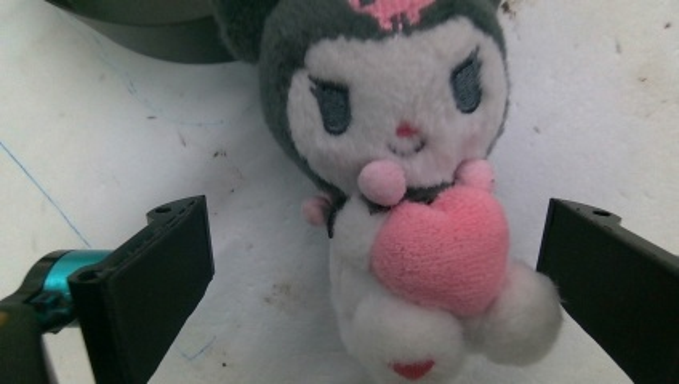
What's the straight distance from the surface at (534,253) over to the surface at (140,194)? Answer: ~5.6 inches
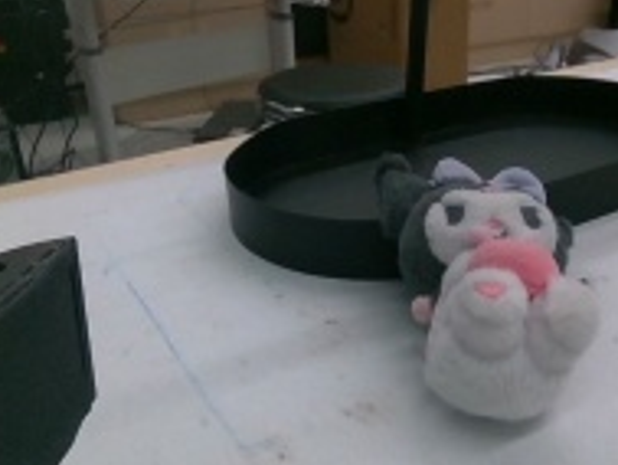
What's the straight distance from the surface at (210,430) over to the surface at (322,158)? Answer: ~9.5 inches
